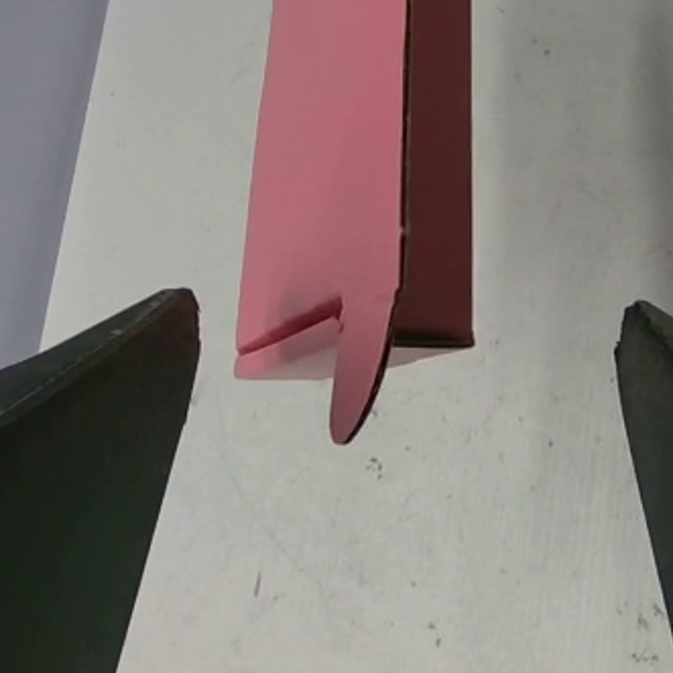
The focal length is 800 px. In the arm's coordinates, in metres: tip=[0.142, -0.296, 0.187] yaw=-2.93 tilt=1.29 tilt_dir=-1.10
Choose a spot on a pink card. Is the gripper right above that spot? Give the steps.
Pink card: at (356, 281)
Going straight down, the gripper lands at: (404, 316)
Error right in the image ≈ 0.003 m
Error up in the image ≈ 0.004 m
Image right, in the arm's axes = (cos(yaw), sin(yaw)) = (cos(-2.93), sin(-2.93)) = (-0.978, -0.210)
Image up, in the arm's axes = (-sin(yaw), cos(yaw)) = (0.210, -0.978)
Move = error right × image right + error up × image up = 0.003 × (-0.978, -0.210) + 0.004 × (0.210, -0.978) = (-0.002, -0.005) m
Goal = tip + move = (0.142, -0.296) + (-0.002, -0.005) = (0.140, -0.301) m
Length of the move = √((-0.002)² + (-0.005)²) = 0.005 m
Lined up (within 0.02 m)? 0.005 < 0.02, so yes
